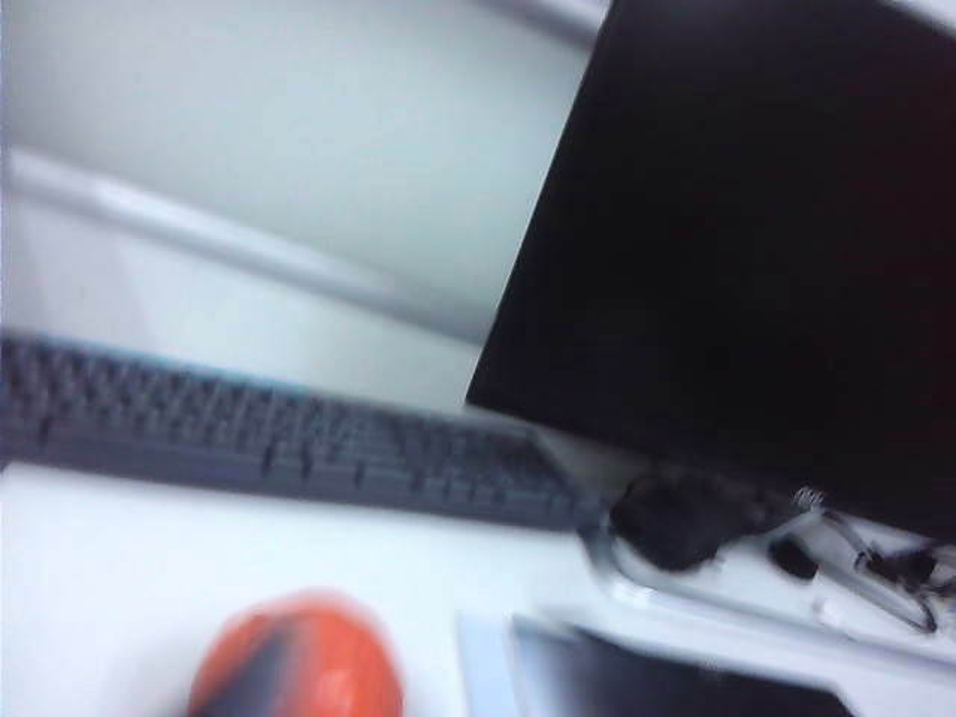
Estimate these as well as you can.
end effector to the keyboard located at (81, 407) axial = 27.1 centimetres
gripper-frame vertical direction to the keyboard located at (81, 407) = down
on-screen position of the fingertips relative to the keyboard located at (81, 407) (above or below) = below
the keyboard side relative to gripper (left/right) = left
